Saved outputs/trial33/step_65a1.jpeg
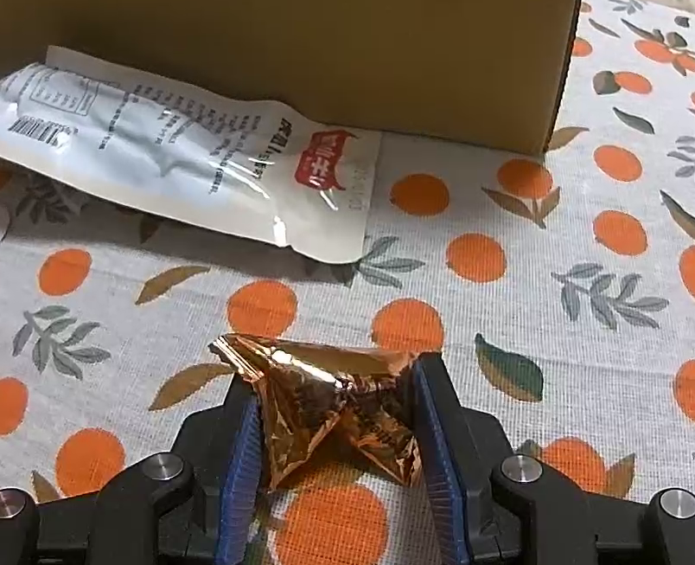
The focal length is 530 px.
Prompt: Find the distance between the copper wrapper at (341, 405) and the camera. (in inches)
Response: 4.4 inches

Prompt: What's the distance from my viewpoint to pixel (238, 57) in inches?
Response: 7.3 inches

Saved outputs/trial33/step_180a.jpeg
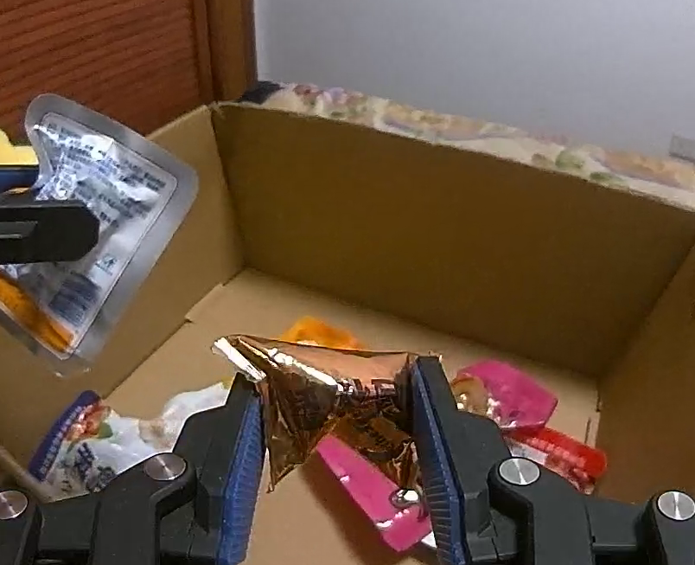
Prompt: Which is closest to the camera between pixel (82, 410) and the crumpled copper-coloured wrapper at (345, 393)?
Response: the crumpled copper-coloured wrapper at (345, 393)

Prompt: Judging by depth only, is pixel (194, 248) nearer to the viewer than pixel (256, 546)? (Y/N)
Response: N

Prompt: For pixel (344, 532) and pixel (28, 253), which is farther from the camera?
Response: pixel (344, 532)

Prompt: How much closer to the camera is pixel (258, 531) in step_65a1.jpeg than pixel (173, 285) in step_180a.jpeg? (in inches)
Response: 8.3 inches

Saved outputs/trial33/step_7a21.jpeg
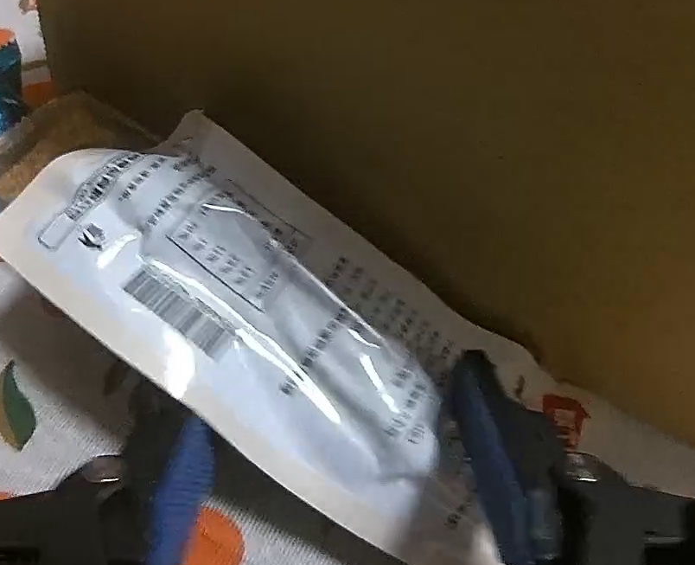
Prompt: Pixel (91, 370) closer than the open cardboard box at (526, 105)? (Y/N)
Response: N

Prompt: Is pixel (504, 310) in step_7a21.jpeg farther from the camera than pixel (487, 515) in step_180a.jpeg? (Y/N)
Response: Y

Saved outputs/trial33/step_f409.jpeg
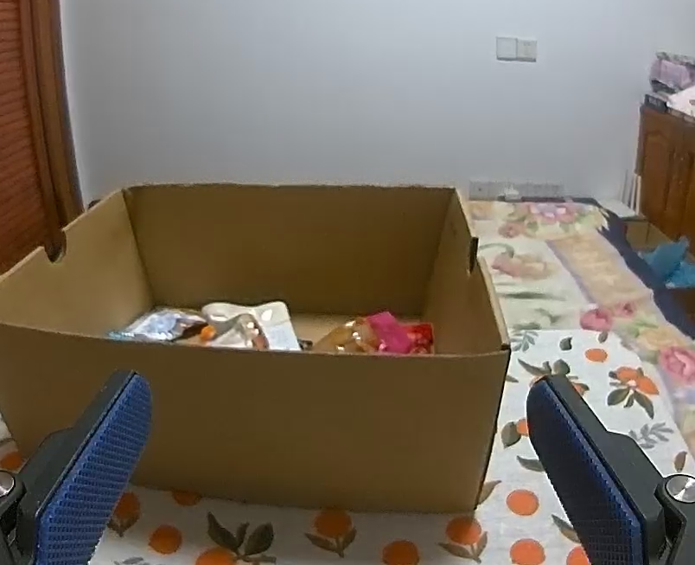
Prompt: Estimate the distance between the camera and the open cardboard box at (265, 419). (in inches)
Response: 10.1 inches

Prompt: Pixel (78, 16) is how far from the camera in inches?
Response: 74.9 inches

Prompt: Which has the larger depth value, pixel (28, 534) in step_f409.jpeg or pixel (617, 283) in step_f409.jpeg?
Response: pixel (617, 283) in step_f409.jpeg

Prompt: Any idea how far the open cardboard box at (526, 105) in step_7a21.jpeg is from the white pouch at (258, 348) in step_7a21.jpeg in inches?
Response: 2.8 inches

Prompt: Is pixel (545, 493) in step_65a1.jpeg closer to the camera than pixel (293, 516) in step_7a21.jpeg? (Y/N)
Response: Y

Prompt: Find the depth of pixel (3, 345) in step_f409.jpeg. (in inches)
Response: 10.1 inches

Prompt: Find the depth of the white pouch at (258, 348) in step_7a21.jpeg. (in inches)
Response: 4.3 inches

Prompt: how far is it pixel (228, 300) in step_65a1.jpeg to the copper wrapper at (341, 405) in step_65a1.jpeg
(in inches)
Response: 2.3 inches

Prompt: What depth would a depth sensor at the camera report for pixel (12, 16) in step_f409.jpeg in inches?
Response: 38.4 inches

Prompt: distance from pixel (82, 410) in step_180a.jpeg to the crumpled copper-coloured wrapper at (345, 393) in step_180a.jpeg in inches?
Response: 8.3 inches

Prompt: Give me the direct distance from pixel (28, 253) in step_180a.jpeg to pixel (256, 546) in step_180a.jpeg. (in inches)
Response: 6.5 inches

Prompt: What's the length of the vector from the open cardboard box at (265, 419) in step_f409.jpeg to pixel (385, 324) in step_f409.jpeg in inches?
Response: 6.6 inches

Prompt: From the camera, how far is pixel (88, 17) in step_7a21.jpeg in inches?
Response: 5.4 inches

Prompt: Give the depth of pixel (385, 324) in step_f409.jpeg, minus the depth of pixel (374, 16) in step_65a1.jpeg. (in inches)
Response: 9.7 inches

